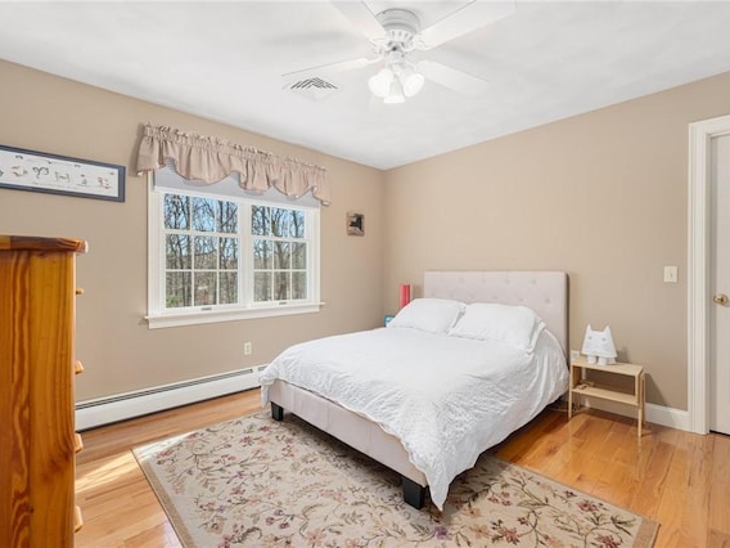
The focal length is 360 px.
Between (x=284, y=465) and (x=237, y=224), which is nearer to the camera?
(x=284, y=465)

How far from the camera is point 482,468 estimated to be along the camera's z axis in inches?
82.3

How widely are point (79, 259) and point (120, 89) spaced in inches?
50.7

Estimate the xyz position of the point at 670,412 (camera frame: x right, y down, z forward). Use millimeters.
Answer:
(2242, 1015, 2623)

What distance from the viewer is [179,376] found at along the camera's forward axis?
3.00m

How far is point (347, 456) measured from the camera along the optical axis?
2.22m

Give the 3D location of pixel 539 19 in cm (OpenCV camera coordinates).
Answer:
(92, -135, 189)

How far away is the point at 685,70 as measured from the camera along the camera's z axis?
2.38 meters

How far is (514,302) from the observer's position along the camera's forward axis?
337cm

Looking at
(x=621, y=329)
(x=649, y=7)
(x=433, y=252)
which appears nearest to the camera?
(x=649, y=7)

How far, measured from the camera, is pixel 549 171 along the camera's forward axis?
322 centimetres

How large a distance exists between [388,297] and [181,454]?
9.76 ft

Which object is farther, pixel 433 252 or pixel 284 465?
pixel 433 252

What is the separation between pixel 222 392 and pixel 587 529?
280cm

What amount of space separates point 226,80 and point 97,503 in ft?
8.65

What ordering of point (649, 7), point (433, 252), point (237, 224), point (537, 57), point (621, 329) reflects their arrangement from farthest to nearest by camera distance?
point (433, 252)
point (237, 224)
point (621, 329)
point (537, 57)
point (649, 7)

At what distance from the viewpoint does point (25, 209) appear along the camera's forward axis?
233 centimetres

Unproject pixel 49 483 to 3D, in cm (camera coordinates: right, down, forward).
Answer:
(-70, 46, 79)

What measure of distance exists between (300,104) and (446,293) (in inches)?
92.9

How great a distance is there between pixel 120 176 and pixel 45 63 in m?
0.77

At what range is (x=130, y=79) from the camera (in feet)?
8.16

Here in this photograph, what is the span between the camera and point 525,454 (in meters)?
2.27

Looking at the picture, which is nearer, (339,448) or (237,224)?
(339,448)
